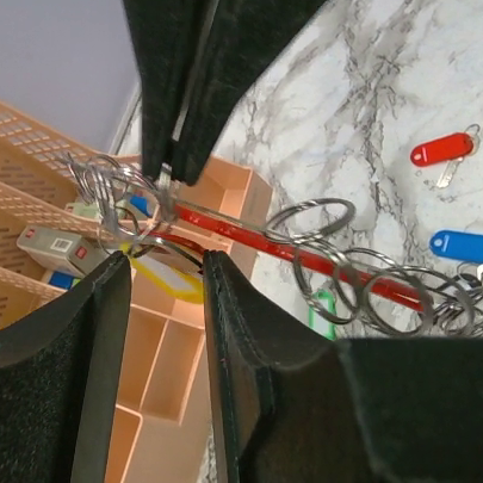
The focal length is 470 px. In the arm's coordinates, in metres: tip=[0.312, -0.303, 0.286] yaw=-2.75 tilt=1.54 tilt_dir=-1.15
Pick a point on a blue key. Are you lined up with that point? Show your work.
Blue key: at (456, 245)
Where the gripper would land if it went straight down: (412, 419)
Offset right in the picture ≈ 0.067 m
Offset up in the picture ≈ 0.110 m
Picture right, in the arm's axes = (cos(yaw), sin(yaw)) = (cos(-2.75), sin(-2.75)) = (-0.924, -0.382)
Picture up, in the arm's axes = (-sin(yaw), cos(yaw)) = (0.382, -0.924)
Move = offset right × picture right + offset up × picture up = 0.067 × (-0.924, -0.382) + 0.110 × (0.382, -0.924) = (-0.020, -0.127) m
New position = tip + move = (0.312, -0.303) + (-0.020, -0.127) = (0.292, -0.430) m
Distance to move = √((-0.020)² + (-0.127)²) = 0.129 m
Lined up (within 0.02 m)? 0.129 ≥ 0.02, so no
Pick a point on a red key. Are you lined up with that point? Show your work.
Red key: at (456, 146)
Where the gripper would land if it went straight down: (412, 419)
Offset right in the picture ≈ 0.095 m
Offset up in the picture ≈ 0.194 m
Picture right, in the arm's axes = (cos(yaw), sin(yaw)) = (cos(-2.75), sin(-2.75)) = (-0.924, -0.382)
Picture up, in the arm's axes = (-sin(yaw), cos(yaw)) = (0.382, -0.924)
Move = offset right × picture right + offset up × picture up = 0.095 × (-0.924, -0.382) + 0.194 × (0.382, -0.924) = (-0.014, -0.216) m
New position = tip + move = (0.312, -0.303) + (-0.014, -0.216) = (0.298, -0.519) m
Distance to move = √((-0.014)² + (-0.216)²) = 0.216 m
Lined up (within 0.02 m)? 0.216 ≥ 0.02, so no
